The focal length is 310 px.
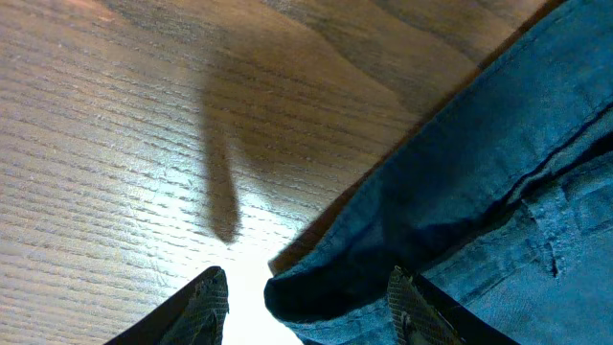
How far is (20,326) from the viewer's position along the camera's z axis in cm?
10.9

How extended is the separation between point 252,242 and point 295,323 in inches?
1.19

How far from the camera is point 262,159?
100 millimetres

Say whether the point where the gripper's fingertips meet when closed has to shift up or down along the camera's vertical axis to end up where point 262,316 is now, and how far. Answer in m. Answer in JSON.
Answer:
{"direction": "down", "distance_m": 0.022}

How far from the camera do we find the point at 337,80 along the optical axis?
9.5 centimetres

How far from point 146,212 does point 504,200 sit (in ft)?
0.40

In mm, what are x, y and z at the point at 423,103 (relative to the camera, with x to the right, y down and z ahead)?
(37, -22, 101)

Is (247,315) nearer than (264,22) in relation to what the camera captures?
No

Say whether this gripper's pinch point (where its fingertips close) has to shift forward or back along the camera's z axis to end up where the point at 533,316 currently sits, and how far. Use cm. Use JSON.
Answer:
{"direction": "forward", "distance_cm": 2.9}

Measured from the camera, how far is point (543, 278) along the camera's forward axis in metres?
0.12

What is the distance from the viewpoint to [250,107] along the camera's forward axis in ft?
0.31

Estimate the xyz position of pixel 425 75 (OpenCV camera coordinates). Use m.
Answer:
(0.037, -0.031, 0.098)

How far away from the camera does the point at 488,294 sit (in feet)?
0.38

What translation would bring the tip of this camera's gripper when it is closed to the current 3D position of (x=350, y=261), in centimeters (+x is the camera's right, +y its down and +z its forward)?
(1.5, -0.3, 1.4)

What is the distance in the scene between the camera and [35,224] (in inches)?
3.89

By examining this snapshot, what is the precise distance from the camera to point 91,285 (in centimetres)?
10.7

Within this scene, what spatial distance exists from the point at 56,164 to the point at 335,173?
8.7 cm

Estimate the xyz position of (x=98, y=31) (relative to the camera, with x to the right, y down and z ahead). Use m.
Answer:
(-0.058, -0.039, 0.084)

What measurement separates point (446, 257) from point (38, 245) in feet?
0.44

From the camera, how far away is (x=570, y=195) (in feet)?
0.34

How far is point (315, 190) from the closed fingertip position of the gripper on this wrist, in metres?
0.03

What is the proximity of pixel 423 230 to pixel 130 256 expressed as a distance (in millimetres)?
101

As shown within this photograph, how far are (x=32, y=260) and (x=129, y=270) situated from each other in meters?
0.03

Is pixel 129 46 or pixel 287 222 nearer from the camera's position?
pixel 129 46
